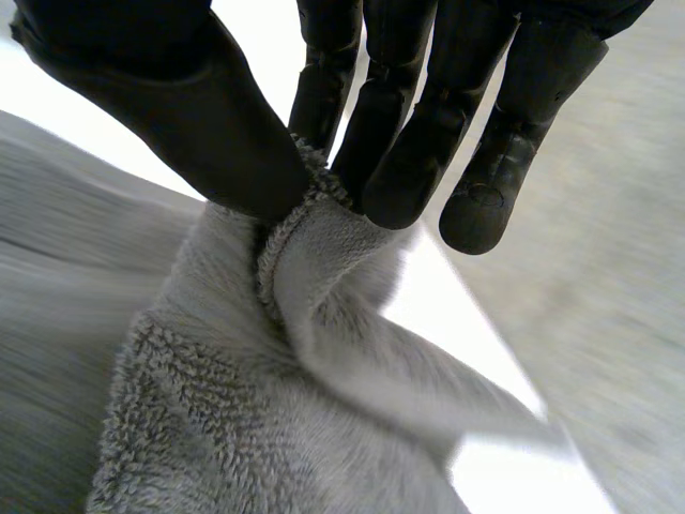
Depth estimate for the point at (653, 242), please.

51.5 cm

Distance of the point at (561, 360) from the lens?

56.4 cm

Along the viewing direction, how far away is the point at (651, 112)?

53.1 cm

